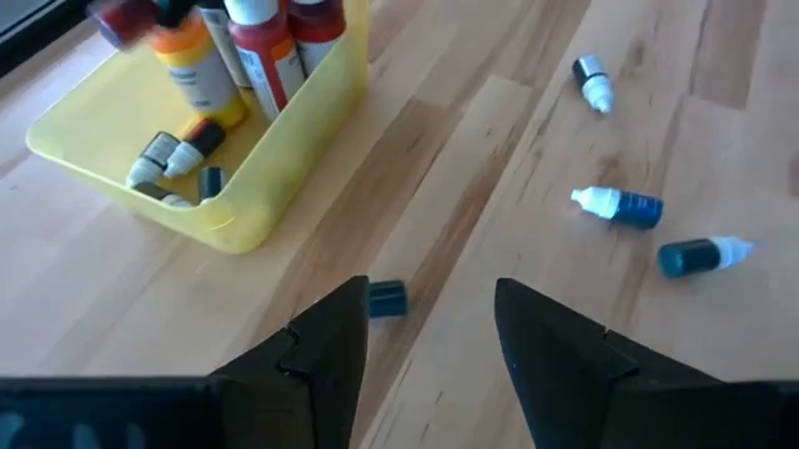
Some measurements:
### Compare the small bottle at pixel (622, 206) and the dark cap at pixel (206, 136): which is nearer the fingertips?
small bottle

